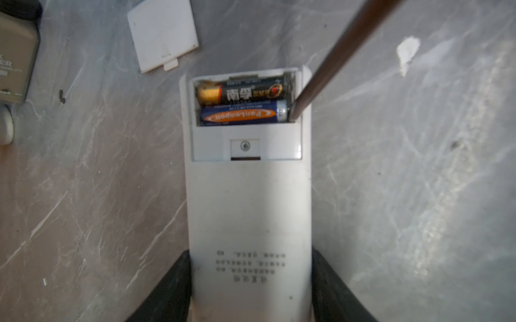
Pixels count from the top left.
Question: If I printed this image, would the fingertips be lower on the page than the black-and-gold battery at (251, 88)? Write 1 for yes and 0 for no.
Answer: 1.

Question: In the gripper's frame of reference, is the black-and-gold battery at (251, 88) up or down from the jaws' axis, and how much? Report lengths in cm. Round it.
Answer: You'd move 8 centimeters up.

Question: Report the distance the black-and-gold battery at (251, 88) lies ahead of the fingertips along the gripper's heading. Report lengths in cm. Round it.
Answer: Looks like 3 centimeters.

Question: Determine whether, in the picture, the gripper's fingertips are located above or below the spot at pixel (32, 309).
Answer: In the picture, the gripper's fingertips are above the spot at pixel (32, 309).

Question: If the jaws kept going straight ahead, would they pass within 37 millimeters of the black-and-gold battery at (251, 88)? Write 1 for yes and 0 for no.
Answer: 0

